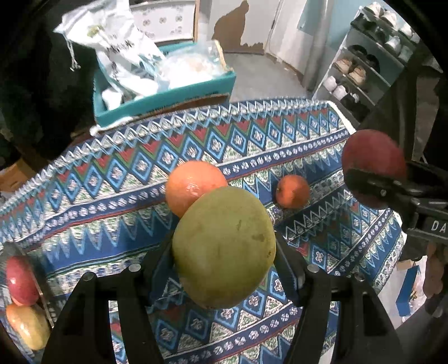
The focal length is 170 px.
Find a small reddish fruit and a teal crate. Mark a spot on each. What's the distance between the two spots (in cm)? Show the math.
Small reddish fruit: pixel (293, 188), depth: about 20.1 cm
Teal crate: pixel (221, 85), depth: about 37.1 cm
Offset across the image: about 27.2 cm
Depth offset = 37.1 - 20.1 = 17.0 cm
Distance = sqrt(offset across the image^2 + depth offset^2) = sqrt(27.2^2 + 17.0^2) = 32.1 cm
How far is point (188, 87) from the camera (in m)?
0.33
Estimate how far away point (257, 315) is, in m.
0.16
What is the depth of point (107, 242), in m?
0.16
